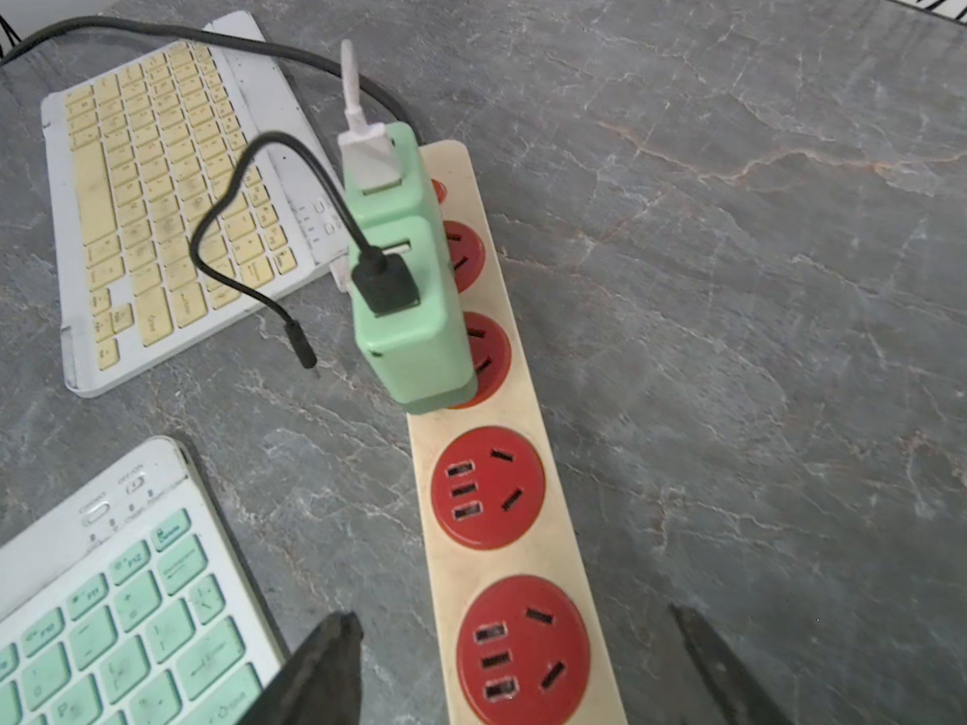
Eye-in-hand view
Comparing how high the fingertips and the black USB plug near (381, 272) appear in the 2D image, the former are lower.
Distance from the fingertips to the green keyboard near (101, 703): 0.17 m.
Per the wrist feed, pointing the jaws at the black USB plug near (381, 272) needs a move up.
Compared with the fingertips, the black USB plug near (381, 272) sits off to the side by 0.03 m left.
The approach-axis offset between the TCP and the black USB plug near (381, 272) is 0.06 m.
